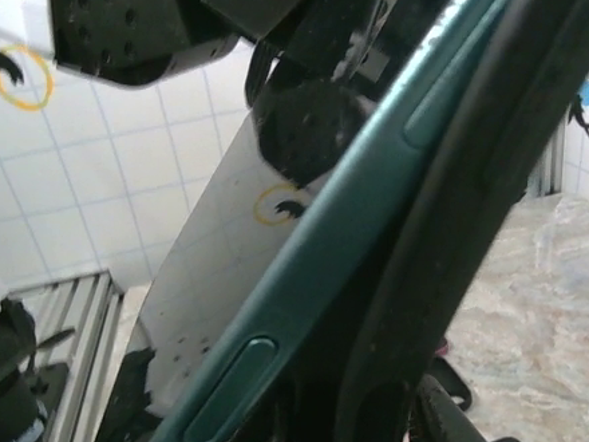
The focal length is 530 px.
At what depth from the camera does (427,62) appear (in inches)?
2.39

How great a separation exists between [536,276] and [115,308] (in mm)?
554

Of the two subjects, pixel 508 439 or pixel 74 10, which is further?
pixel 508 439

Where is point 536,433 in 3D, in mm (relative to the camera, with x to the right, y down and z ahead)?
(202, 178, 421)

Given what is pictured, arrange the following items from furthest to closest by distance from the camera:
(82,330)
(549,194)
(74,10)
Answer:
1. (549,194)
2. (82,330)
3. (74,10)

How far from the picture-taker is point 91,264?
0.806 meters

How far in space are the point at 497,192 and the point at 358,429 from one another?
0.042m

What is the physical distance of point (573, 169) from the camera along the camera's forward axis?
0.816 metres

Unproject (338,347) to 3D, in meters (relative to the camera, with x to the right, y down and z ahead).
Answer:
(0.007, 0.019, 0.078)

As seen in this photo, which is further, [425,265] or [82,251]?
[82,251]

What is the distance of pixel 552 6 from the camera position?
5.3cm

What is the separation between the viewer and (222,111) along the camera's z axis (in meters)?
0.746

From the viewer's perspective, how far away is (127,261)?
2.667 ft

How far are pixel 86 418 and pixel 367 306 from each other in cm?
54.3

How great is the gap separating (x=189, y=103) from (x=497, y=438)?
55.9 cm

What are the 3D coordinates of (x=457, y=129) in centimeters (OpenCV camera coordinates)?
(2.0, -1.1, 6.1)

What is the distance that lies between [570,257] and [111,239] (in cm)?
64.1

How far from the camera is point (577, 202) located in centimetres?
77.7

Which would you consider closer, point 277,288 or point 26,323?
point 277,288

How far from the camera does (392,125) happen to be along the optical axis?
64 millimetres

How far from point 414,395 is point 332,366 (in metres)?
0.014

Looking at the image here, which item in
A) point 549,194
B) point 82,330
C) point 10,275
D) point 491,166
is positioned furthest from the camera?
point 549,194

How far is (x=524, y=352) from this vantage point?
1.665 feet
